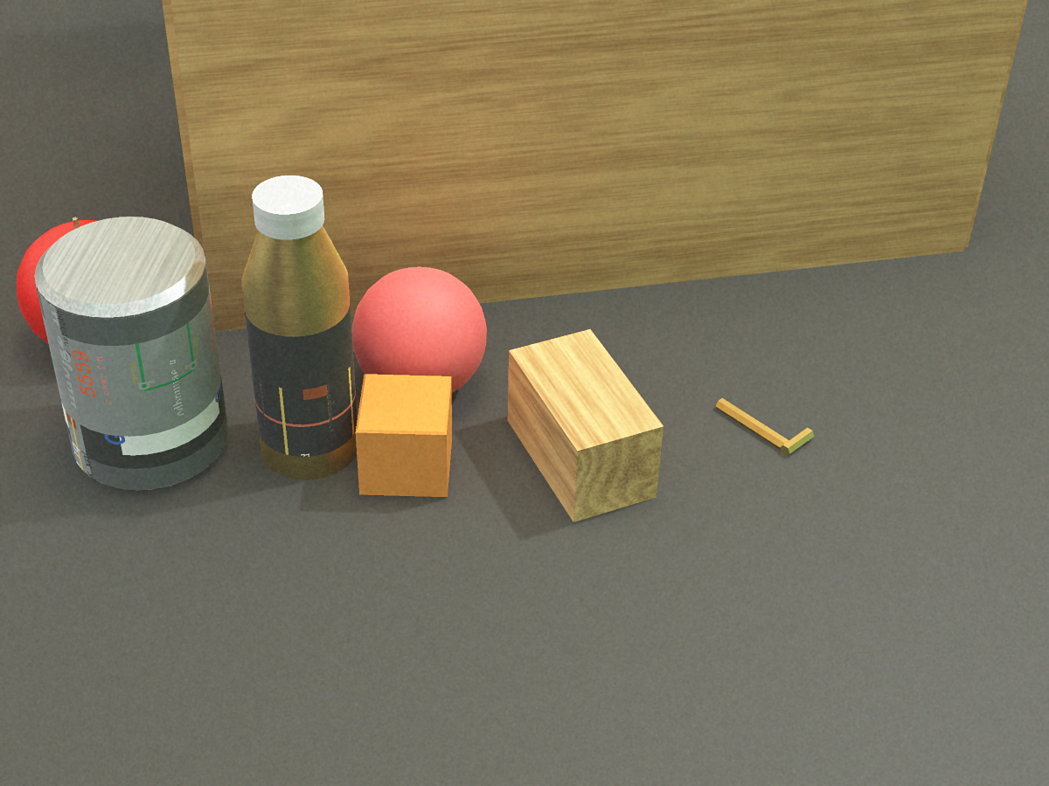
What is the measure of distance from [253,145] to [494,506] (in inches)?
8.33

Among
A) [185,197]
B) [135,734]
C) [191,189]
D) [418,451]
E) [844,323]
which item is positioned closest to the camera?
[135,734]

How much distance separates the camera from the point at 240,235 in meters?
0.815

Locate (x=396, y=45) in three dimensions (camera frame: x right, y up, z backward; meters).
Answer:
(-0.061, 0.164, -0.764)

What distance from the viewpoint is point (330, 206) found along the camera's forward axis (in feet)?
2.672

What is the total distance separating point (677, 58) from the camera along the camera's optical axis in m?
0.800

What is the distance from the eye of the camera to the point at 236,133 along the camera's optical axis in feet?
2.548

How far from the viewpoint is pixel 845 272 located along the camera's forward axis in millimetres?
902

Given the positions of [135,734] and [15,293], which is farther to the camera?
[15,293]

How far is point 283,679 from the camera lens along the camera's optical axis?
67.4 cm

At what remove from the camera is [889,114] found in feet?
2.782

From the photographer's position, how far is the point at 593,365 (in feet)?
2.509

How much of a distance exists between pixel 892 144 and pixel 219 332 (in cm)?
37.1

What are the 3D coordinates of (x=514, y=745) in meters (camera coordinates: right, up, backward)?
(-0.004, -0.142, -0.651)

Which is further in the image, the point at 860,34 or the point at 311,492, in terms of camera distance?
the point at 860,34

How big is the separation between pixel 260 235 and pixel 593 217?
21.8 cm

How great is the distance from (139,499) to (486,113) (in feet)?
0.824
